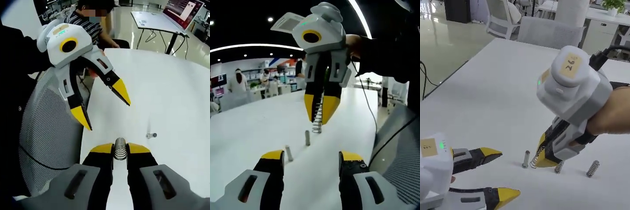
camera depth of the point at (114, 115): 289 mm
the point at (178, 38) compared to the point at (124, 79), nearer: the point at (124, 79)
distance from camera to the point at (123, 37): 1796 mm
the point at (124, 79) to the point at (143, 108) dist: 136 mm
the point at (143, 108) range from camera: 280 mm
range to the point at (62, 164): 246 mm
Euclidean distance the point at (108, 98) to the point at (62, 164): 289 mm
